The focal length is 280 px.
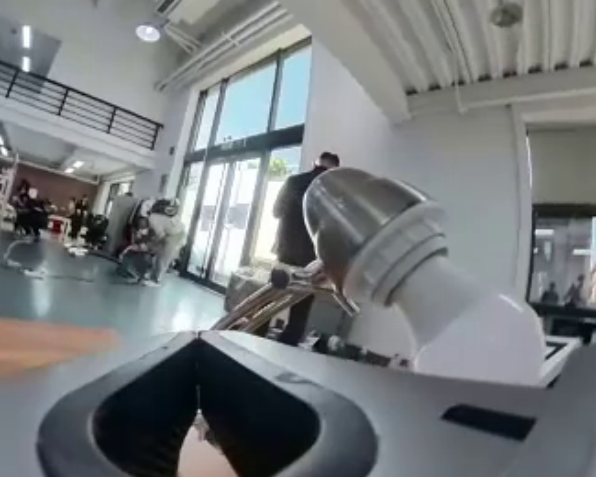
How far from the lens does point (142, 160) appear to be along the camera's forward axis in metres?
5.785

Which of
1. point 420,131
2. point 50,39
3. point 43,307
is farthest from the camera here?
point 50,39

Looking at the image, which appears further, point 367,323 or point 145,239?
point 145,239

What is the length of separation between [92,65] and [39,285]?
18.897 ft

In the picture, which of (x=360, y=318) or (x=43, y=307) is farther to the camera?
(x=360, y=318)

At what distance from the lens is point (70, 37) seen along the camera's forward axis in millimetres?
3875

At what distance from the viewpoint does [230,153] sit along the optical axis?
4962mm

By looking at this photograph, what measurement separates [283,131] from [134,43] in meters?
4.935

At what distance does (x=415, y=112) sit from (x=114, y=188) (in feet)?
22.038

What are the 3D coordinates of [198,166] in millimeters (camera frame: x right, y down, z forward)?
(-2058, -1550, 5518)

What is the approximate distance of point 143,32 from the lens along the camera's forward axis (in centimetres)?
426.0

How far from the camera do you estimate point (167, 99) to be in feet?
20.356

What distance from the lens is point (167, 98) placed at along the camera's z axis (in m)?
6.193

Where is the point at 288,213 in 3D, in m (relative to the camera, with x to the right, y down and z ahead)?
(-0.062, -0.178, 2.048)

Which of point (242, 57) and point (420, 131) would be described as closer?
point (420, 131)

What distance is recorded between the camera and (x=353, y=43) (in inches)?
73.79

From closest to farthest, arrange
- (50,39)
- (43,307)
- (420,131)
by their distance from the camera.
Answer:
(43,307) < (420,131) < (50,39)

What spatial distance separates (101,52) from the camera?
14.937ft

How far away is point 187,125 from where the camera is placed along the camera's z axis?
577.5cm

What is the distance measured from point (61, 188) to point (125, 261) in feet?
13.720

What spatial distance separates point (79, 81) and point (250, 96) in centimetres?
419.0

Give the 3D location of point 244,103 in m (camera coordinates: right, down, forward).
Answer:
(-0.922, -2.645, 5.009)

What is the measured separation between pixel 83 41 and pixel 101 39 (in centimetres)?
47.4
